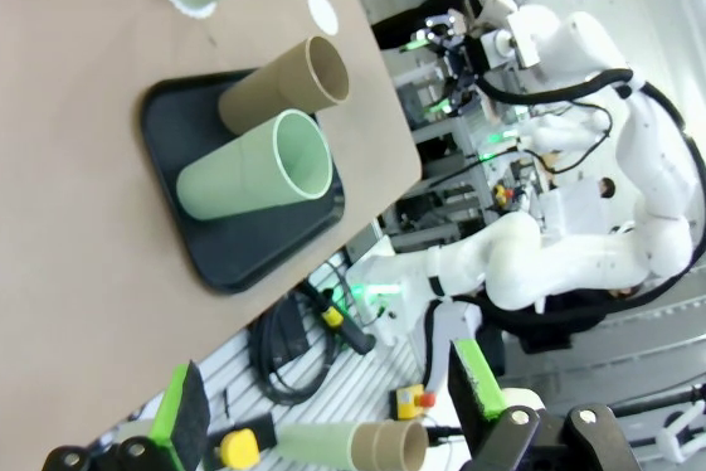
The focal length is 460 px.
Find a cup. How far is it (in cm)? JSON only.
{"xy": [276, 164], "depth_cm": 39.4}
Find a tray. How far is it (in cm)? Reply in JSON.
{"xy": [234, 251], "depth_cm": 54.8}
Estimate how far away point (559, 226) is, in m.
2.160
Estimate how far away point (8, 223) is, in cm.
34.0
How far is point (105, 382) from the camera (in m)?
0.374
